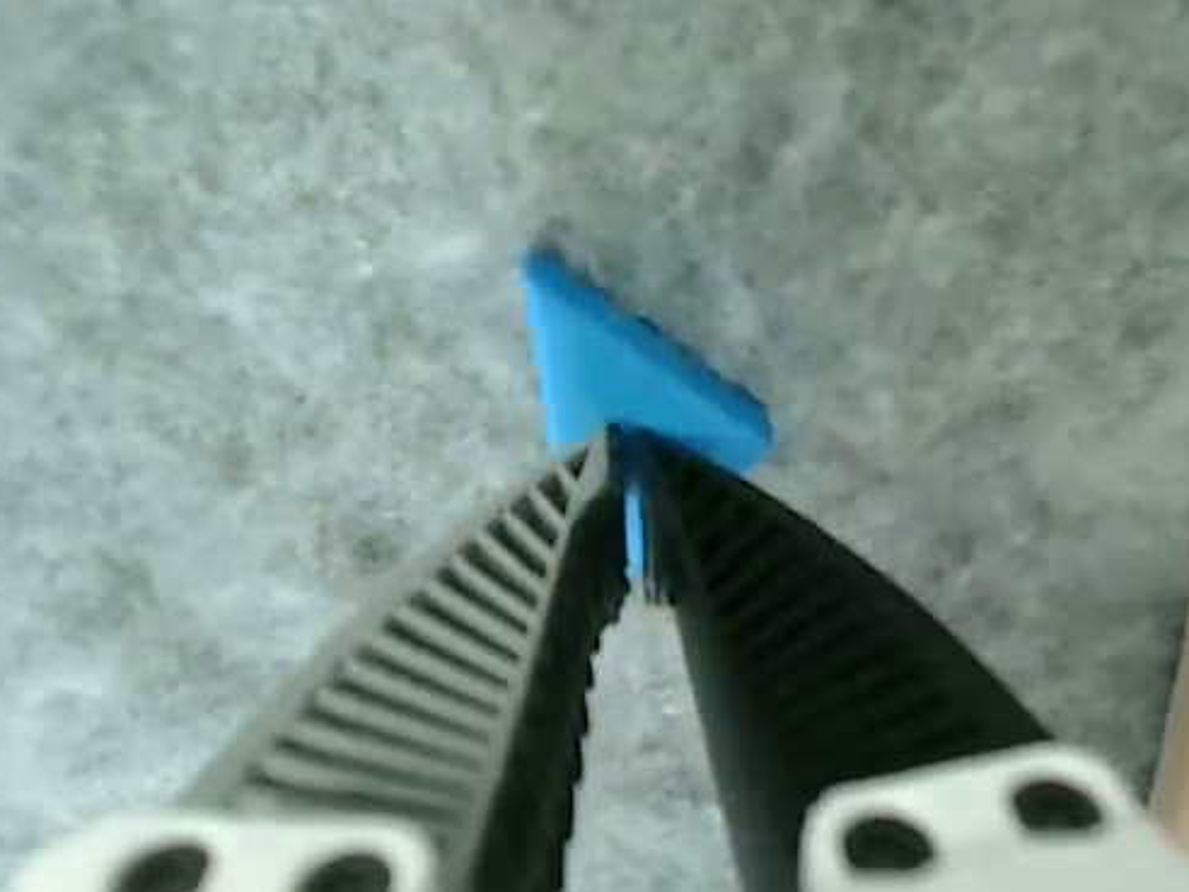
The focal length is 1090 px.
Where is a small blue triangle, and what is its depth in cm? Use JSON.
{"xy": [624, 361], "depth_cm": 10.9}
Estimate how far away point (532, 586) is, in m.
0.10
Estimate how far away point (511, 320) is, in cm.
11.2
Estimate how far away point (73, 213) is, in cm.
10.3
